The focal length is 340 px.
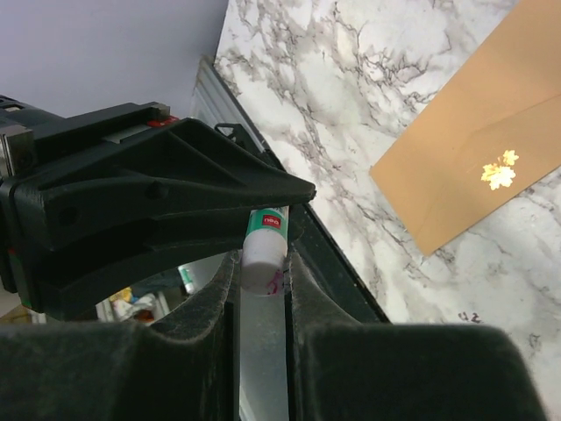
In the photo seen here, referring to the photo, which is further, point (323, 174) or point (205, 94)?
point (205, 94)

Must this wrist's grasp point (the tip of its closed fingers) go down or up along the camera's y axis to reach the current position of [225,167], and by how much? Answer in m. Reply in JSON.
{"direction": "up", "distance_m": 0.044}

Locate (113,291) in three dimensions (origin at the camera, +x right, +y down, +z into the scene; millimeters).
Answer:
(-74, 34, 149)

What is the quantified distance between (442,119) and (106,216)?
289 millimetres

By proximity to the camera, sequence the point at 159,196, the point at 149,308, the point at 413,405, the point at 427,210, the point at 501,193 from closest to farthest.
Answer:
the point at 413,405 < the point at 159,196 < the point at 501,193 < the point at 427,210 < the point at 149,308

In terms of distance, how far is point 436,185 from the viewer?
323mm

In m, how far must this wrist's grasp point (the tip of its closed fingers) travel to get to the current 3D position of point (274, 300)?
0.474

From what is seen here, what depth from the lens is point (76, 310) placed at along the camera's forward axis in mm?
138

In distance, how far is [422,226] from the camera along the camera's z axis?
341 mm

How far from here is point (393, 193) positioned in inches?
14.35

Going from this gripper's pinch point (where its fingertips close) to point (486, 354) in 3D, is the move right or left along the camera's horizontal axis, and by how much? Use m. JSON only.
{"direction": "right", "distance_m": 0.024}

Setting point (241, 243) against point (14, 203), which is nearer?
point (14, 203)

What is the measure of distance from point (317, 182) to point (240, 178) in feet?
0.983

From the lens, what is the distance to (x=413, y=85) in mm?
328

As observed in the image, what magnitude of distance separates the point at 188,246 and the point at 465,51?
27.7 cm

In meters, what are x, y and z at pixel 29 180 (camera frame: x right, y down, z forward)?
(-0.084, -0.011, 0.112)

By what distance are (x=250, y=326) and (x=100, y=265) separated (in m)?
0.569

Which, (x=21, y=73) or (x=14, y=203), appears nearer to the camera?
(x=14, y=203)

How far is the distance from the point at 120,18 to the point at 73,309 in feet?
1.955

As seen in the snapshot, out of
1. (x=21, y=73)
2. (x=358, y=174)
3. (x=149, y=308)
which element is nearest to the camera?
(x=358, y=174)

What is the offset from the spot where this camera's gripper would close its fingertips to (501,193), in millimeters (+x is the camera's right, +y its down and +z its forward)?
(184, -35, 128)

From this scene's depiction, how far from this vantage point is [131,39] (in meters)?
0.600

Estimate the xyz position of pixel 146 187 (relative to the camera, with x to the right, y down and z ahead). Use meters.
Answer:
(-0.054, -0.010, 0.135)

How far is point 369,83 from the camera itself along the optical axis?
369 millimetres

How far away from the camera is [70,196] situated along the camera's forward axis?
114mm

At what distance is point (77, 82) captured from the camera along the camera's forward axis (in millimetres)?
611

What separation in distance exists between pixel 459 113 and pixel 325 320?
0.285m
